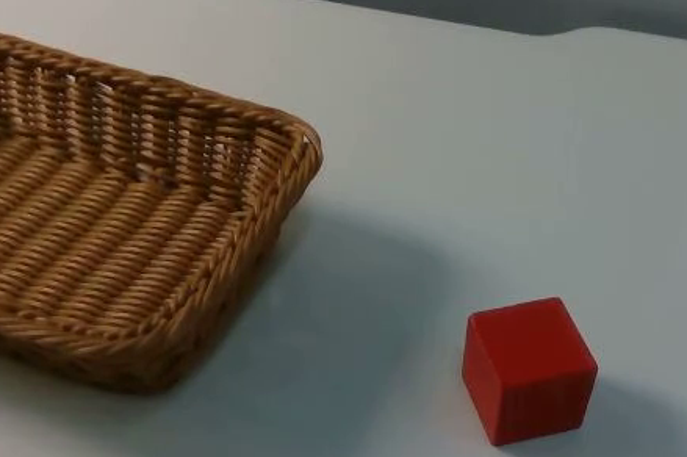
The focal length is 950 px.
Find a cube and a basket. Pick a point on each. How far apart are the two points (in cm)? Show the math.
Cube: pixel (531, 368), depth: about 45.1 cm
Basket: pixel (138, 335), depth: about 44.9 cm
Offset in the image plane: about 18.5 cm
Depth offset = 45.1 - 44.9 = 0.2 cm
Straight-line distance = sqrt(offset in the image plane^2 + depth offset^2) = sqrt(18.5^2 + 0.2^2) = 18.5 cm
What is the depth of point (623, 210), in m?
0.608
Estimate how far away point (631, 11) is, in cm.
77.3
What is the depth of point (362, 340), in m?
0.529
